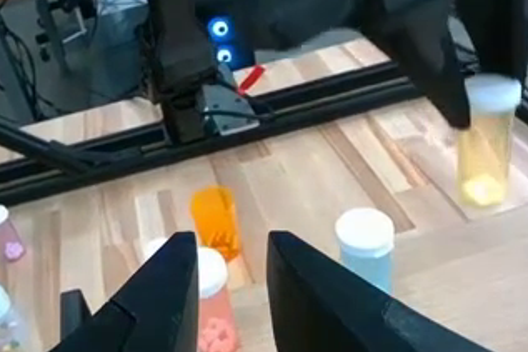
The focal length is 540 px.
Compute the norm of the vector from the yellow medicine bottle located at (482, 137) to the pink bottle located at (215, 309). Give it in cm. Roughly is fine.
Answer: Around 15 centimetres
